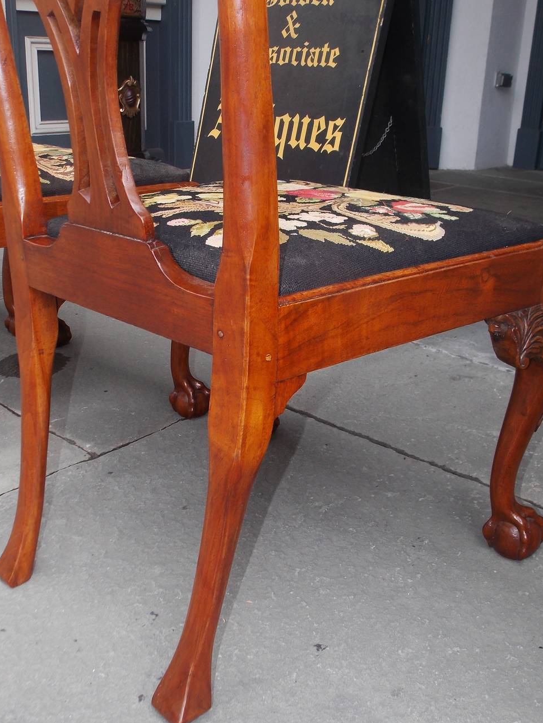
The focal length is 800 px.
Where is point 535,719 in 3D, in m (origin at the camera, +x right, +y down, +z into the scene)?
(0.30, 0.41, 0.91)

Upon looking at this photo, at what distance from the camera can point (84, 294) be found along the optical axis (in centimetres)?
97

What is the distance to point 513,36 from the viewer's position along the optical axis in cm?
517

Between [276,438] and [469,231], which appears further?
[276,438]

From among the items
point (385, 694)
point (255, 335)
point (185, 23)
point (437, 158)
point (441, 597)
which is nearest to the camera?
point (255, 335)

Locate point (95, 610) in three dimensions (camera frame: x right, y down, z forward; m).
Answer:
(-0.24, 0.33, 1.07)

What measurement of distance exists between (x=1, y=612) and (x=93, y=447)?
49cm

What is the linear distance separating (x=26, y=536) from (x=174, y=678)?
1.12 feet

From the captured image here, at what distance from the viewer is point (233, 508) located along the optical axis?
822 millimetres

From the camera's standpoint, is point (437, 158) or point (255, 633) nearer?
point (255, 633)

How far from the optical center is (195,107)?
14.8 ft

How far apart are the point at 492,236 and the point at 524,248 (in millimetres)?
60

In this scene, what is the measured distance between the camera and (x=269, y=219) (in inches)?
29.0

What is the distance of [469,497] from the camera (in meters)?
1.40

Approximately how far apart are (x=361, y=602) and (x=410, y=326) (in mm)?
412

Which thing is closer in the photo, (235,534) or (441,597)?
(235,534)

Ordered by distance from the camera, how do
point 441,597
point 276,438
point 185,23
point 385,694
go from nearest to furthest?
point 385,694
point 441,597
point 276,438
point 185,23

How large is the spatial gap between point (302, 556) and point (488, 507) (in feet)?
1.21

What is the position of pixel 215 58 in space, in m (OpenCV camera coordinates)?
(-0.16, -0.85, 2.25)

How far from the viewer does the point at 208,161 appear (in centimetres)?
229

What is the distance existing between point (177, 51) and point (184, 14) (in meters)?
0.19

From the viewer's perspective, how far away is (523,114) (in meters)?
5.39

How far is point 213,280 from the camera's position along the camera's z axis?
83cm
